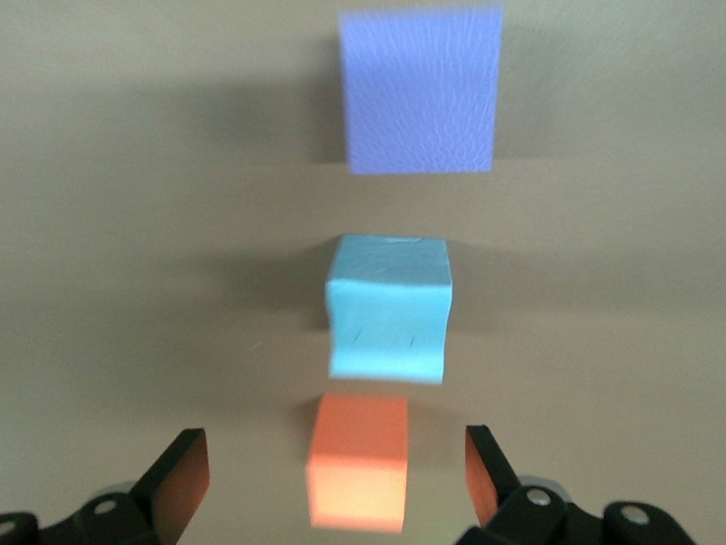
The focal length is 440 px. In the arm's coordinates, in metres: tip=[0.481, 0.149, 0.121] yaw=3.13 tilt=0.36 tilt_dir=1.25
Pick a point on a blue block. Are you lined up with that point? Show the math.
Blue block: pixel (389, 320)
Going straight down, the gripper lands at: (357, 336)
Error right in the picture ≈ 0.016 m
Error up in the picture ≈ 0.009 m
Picture right, in the arm's axes = (cos(yaw), sin(yaw)) = (cos(3.13), sin(3.13)) = (-1.000, 0.012)
Picture up, in the arm's axes = (-sin(yaw), cos(yaw)) = (-0.012, -1.000)
Move = error right * picture right + error up * picture up = 0.016 * (-1.000, 0.012) + 0.009 * (-0.012, -1.000) = (-0.016, -0.009) m
New position = tip + move = (0.481, 0.149) + (-0.016, -0.009) = (0.465, 0.140) m
Length of the move = sqrt((-0.016)^2 + (-0.009)^2) = 0.018 m
Lined up (within 0.02 m)? 0.018 < 0.02, so yes
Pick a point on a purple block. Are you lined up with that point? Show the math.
Purple block: pixel (421, 91)
Going straight down, the gripper lands at: (357, 336)
Error right in the picture ≈ 0.027 m
Error up in the picture ≈ 0.114 m
Picture right, in the arm's axes = (cos(yaw), sin(yaw)) = (cos(3.13), sin(3.13)) = (-1.000, 0.012)
Picture up, in the arm's axes = (-sin(yaw), cos(yaw)) = (-0.012, -1.000)
Move = error right * picture right + error up * picture up = 0.027 * (-1.000, 0.012) + 0.114 * (-0.012, -1.000) = (-0.028, -0.114) m
New position = tip + move = (0.481, 0.149) + (-0.028, -0.114) = (0.453, 0.035) m
Length of the move = sqrt((-0.028)^2 + (-0.114)^2) = 0.117 m
Lined up (within 0.02 m)? 0.117 >= 0.02, so no
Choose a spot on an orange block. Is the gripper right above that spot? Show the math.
Orange block: pixel (359, 475)
Going straight down, the gripper lands at: (357, 336)
Error right in the picture ≈ -0.003 m
Error up in the picture ≈ -0.113 m
Picture right, in the arm's axes = (cos(yaw), sin(yaw)) = (cos(3.13), sin(3.13)) = (-1.000, 0.012)
Picture up, in the arm's axes = (-sin(yaw), cos(yaw)) = (-0.012, -1.000)
Move = error right * picture right + error up * picture up = -0.003 * (-1.000, 0.012) + (-0.113) * (-0.012, -1.000) = (0.004, 0.113) m
New position = tip + move = (0.481, 0.149) + (0.004, 0.113) = (0.485, 0.262) m
Length of the move = sqrt(0.004^2 + 0.113^2) = 0.113 m
Lined up (within 0.02 m)? 0.113 >= 0.02, so no
